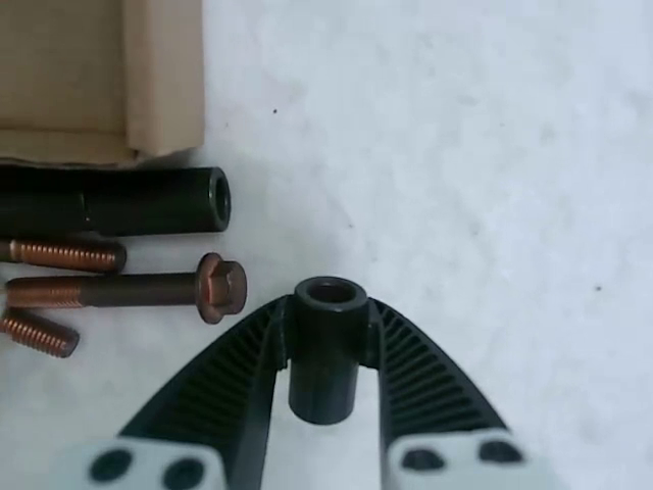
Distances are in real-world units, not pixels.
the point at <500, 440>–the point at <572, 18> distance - 10 cm
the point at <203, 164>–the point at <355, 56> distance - 5 cm
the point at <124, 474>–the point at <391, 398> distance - 5 cm
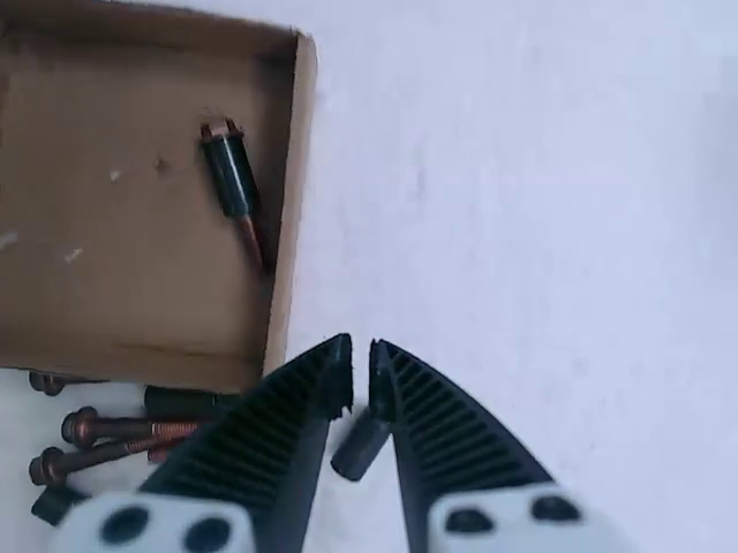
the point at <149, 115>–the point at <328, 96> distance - 8 cm
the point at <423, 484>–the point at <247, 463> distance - 3 cm
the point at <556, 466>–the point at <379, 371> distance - 19 cm
